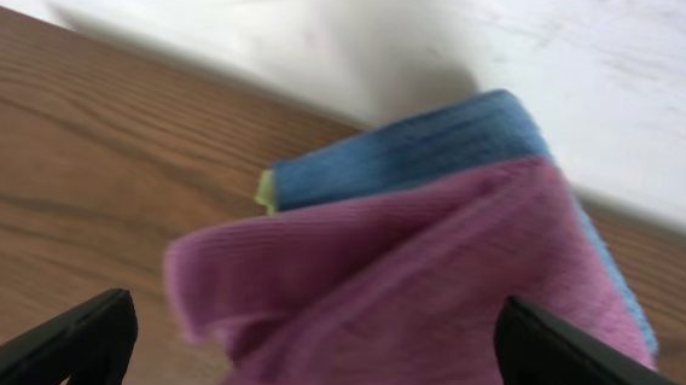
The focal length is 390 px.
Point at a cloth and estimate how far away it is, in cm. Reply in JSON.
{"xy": [347, 292], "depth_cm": 13.6}
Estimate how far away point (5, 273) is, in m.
0.247
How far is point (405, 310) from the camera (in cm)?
13.7
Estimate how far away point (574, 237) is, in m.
0.140
